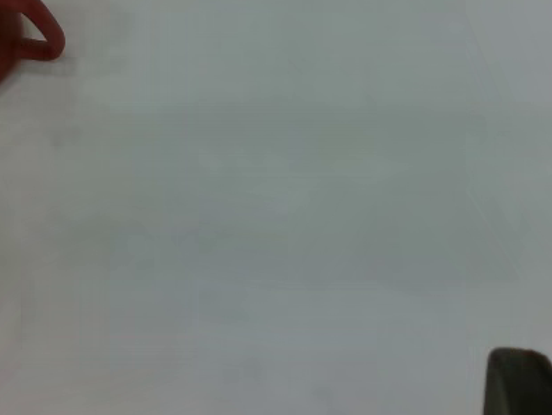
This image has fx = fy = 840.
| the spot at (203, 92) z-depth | 56.5 centimeters |
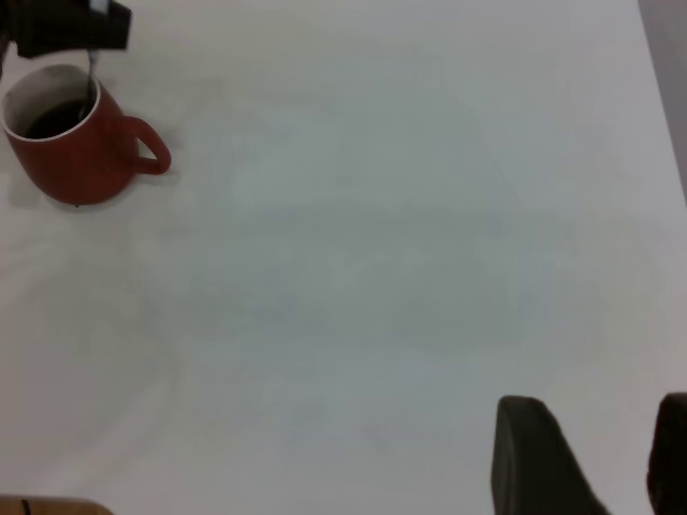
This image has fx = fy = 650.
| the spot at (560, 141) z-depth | 59.0 centimeters |
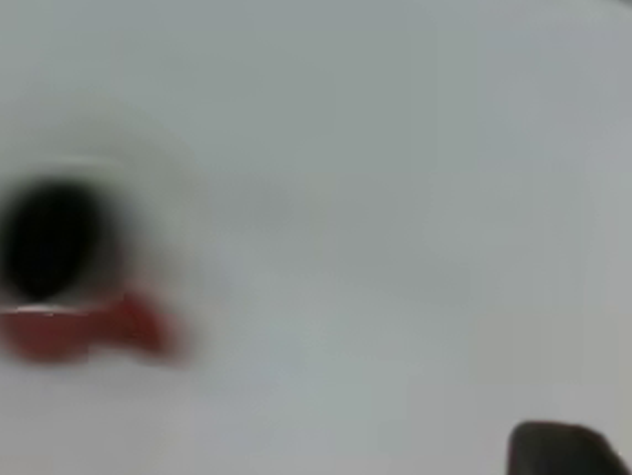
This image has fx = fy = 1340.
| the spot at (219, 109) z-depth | 74.6 centimeters |
